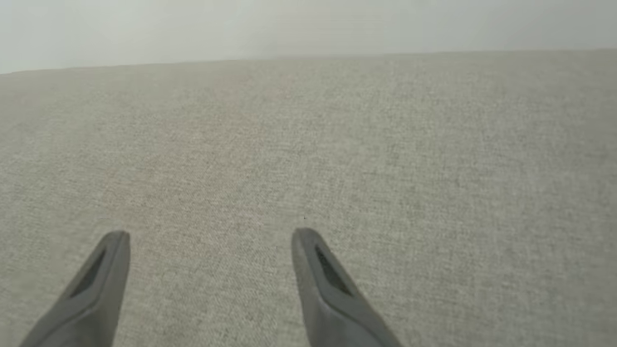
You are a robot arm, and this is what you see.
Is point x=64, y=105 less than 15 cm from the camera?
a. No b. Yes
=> a. No
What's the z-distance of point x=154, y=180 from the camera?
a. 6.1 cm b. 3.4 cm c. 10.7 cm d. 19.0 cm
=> d. 19.0 cm
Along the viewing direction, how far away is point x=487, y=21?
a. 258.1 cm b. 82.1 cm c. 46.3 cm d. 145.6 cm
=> c. 46.3 cm
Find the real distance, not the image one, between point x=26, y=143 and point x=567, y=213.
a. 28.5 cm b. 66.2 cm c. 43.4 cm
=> a. 28.5 cm
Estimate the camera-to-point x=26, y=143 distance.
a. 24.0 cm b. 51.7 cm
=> a. 24.0 cm
